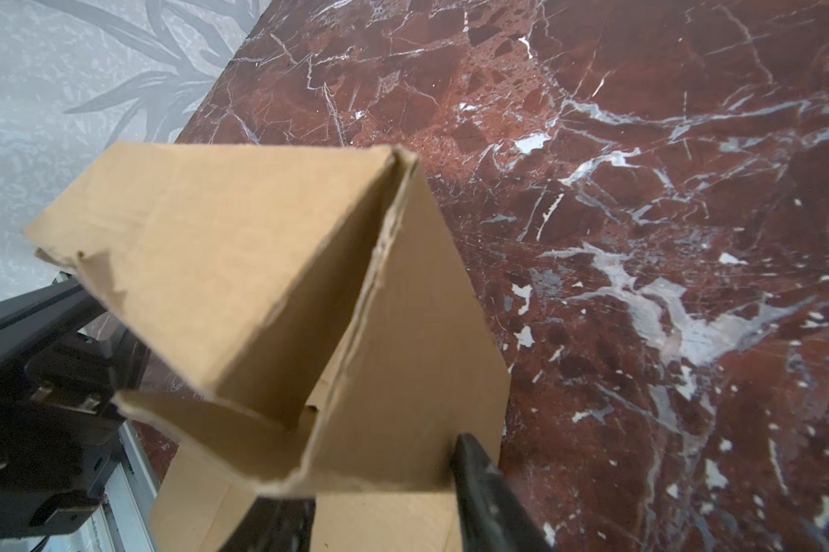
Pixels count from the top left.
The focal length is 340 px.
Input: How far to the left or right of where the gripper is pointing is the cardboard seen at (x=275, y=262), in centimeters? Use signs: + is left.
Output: 1.8
